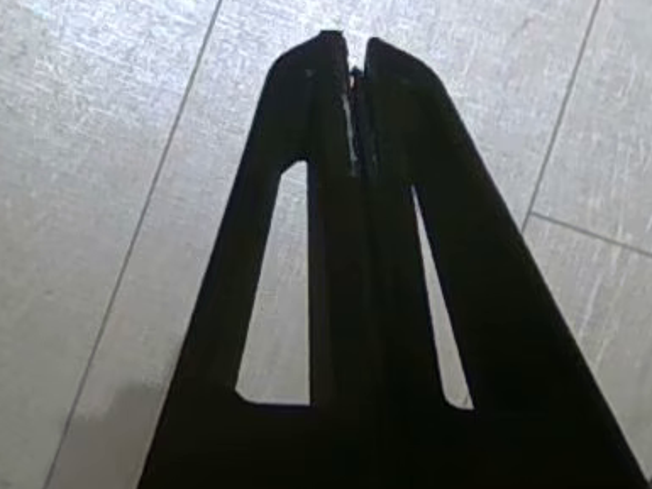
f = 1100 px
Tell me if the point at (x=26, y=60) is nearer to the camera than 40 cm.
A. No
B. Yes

A

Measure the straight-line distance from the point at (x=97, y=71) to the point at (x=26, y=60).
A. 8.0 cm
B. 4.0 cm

B

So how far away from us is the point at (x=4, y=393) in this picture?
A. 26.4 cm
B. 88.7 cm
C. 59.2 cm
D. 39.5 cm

C

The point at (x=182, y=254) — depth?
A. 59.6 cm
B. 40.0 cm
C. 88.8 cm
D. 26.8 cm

A

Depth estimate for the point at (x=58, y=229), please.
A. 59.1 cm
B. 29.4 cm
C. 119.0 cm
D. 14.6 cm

A

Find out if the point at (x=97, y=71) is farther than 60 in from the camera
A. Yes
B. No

B

